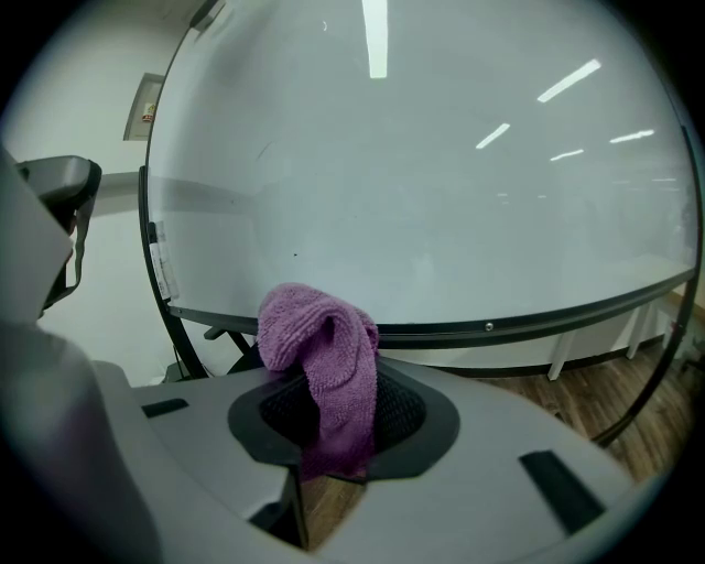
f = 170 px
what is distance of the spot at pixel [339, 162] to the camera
31.5 centimetres
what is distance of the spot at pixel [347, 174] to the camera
31.6 centimetres
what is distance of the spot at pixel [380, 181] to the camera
30.0 centimetres
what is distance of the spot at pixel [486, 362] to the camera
66.1 centimetres
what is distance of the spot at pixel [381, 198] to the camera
30.6 centimetres
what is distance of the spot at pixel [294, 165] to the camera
34.7 centimetres
